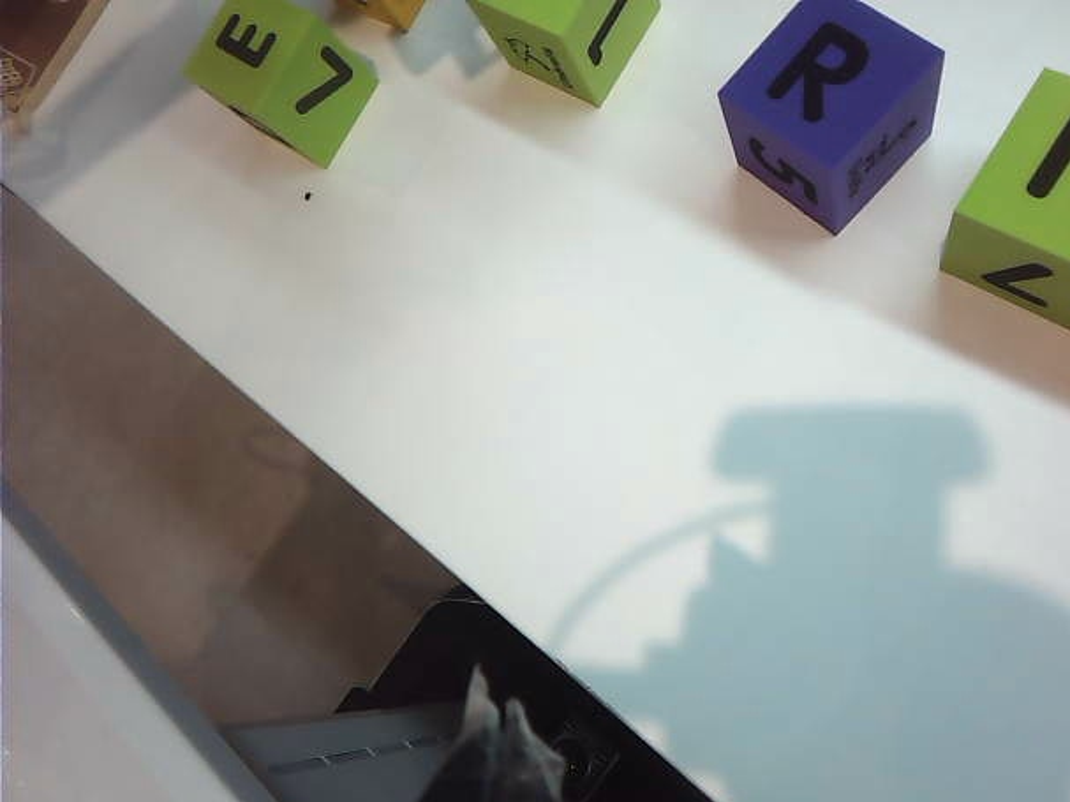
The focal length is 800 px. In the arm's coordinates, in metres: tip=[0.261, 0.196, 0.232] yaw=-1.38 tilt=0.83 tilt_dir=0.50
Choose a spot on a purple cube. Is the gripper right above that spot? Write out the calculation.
Purple cube: at (829, 106)
Where the gripper would land: (737, 654)
Offset right in the picture ≈ 0.041 m
Offset up in the picture ≈ 0.173 m
Picture right, in the arm's axes = (cos(yaw), sin(yaw)) = (cos(-1.38), sin(-1.38)) = (0.190, -0.982)
Picture up, in the arm's axes = (-sin(yaw), cos(yaw)) = (0.982, 0.190)
Move = offset right * picture right + offset up * picture up = 0.041 * (0.190, -0.982) + 0.173 * (0.982, 0.190) = (0.178, -0.007) m
New position = tip + move = (0.261, 0.196) + (0.178, -0.007) = (0.439, 0.189) m
Length of the move = sqrt(0.178^2 + (-0.007)^2) = 0.178 m
Lined up (within 0.02 m)? 0.178 >= 0.02, so no
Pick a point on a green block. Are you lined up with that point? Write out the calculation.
Green block: at (573, 44)
Where the gripper would land: (737, 654)
Offset right in the picture ≈ -0.050 m
Offset up in the picture ≈ 0.222 m
Picture right, in the arm's axes = (cos(yaw), sin(yaw)) = (cos(-1.38), sin(-1.38)) = (0.190, -0.982)
Picture up, in the arm's axes = (-sin(yaw), cos(yaw)) = (0.982, 0.190)
Move = offset right * picture right + offset up * picture up = -0.050 * (0.190, -0.982) + 0.222 * (0.982, 0.190) = (0.209, 0.091) m
New position = tip + move = (0.261, 0.196) + (0.209, 0.091) = (0.470, 0.287) m
Length of the move = sqrt(0.209^2 + 0.091^2) = 0.228 m
Lined up (within 0.02 m)? 0.228 >= 0.02, so no
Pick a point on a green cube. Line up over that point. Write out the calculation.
Green cube: at (268, 60)
Where the gripper would land: (737, 654)
Offset right in the picture ≈ -0.182 m
Offset up in the picture ≈ 0.238 m
Picture right, in the arm's axes = (cos(yaw), sin(yaw)) = (cos(-1.38), sin(-1.38)) = (0.190, -0.982)
Picture up, in the arm's axes = (-sin(yaw), cos(yaw)) = (0.982, 0.190)
Move = offset right * picture right + offset up * picture up = -0.182 * (0.190, -0.982) + 0.238 * (0.982, 0.190) = (0.199, 0.224) m
New position = tip + move = (0.261, 0.196) + (0.199, 0.224) = (0.460, 0.420) m
Length of the move = sqrt(0.199^2 + 0.224^2) = 0.300 m
Lined up before moving (within 0.02 m)? 0.300 >= 0.02, so no
